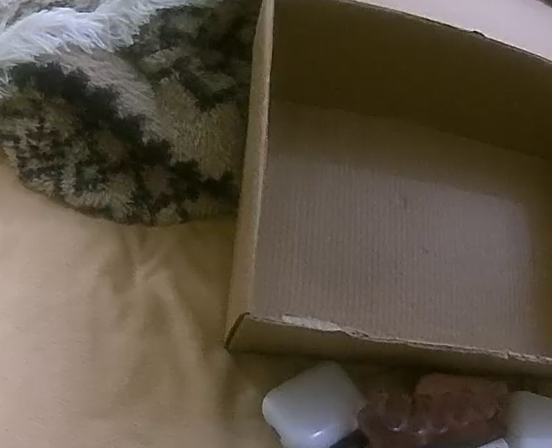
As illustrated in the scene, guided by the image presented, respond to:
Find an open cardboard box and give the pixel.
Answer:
(364,347)

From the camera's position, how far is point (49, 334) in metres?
0.27

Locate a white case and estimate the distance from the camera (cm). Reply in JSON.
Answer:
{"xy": [309, 406], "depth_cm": 25.9}

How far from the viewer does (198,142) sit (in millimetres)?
312

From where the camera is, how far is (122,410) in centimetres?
24.9

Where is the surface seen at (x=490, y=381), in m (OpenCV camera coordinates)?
(0.131, 0.089, 0.282)

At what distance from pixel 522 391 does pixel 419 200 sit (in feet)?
0.48

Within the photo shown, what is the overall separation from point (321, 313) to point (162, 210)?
12.2 centimetres

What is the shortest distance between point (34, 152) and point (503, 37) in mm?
318

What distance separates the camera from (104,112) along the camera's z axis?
0.991 ft

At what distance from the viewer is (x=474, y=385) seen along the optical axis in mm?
275

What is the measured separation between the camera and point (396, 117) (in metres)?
0.37

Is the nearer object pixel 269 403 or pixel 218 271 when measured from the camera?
pixel 269 403

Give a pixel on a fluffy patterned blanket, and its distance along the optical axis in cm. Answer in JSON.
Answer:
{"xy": [112, 100], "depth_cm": 29.9}

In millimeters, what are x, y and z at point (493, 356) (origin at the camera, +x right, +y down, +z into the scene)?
(105, 59, 224)

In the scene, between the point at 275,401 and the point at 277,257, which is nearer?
the point at 275,401

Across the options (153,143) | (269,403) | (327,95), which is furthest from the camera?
(327,95)

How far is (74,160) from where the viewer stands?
325 mm

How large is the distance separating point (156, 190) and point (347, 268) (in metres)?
0.13

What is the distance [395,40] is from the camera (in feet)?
0.97
